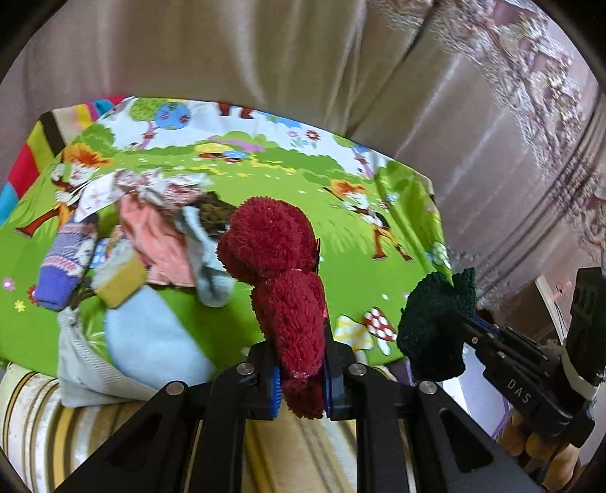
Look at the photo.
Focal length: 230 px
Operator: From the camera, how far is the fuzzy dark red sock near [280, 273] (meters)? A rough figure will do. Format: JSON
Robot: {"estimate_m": 0.11}
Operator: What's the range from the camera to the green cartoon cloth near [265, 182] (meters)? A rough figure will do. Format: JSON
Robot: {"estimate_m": 0.43}
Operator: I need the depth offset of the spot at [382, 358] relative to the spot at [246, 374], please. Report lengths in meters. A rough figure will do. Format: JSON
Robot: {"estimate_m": 0.20}
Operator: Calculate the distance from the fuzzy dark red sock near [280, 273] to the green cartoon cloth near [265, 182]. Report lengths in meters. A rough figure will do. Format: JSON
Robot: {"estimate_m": 0.37}
